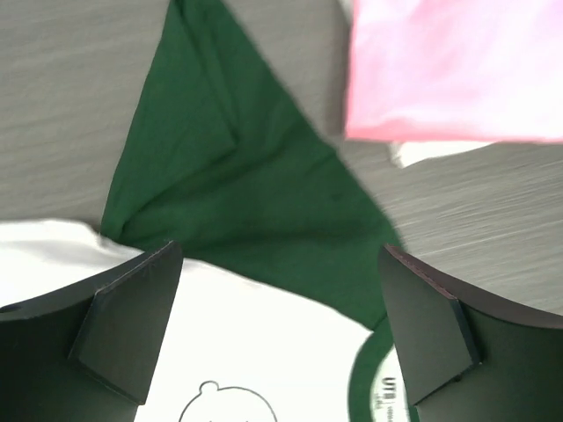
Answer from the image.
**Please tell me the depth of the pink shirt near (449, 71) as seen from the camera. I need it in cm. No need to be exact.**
28

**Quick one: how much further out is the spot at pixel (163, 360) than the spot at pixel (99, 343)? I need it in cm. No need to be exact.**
22

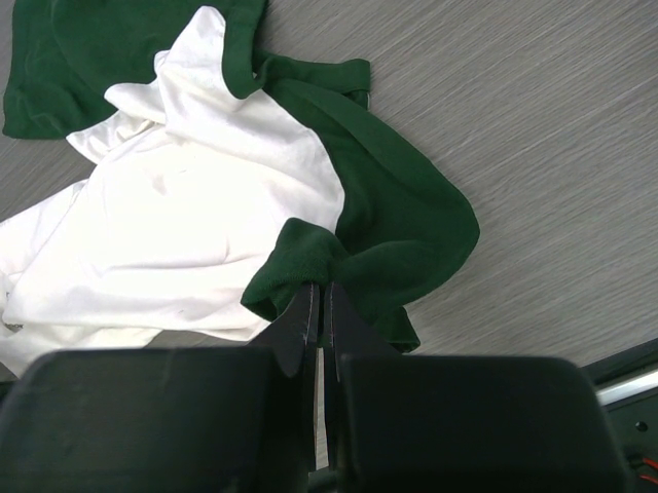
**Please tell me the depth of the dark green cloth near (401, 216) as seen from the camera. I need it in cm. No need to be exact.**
32

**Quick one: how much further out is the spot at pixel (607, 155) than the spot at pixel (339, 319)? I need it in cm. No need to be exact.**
17

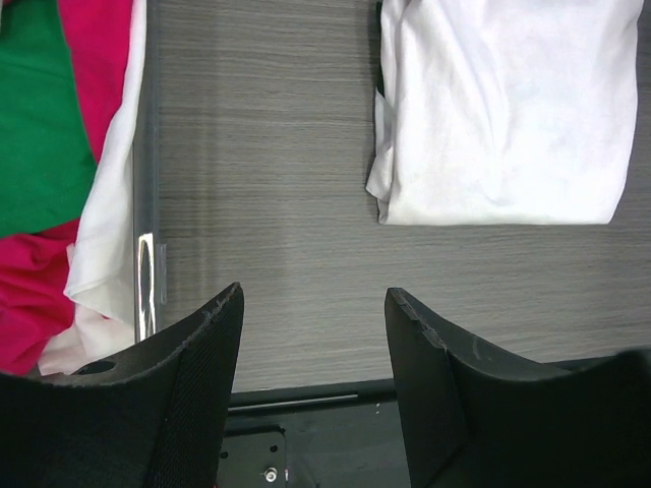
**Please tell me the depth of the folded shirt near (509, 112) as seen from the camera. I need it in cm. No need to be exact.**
34

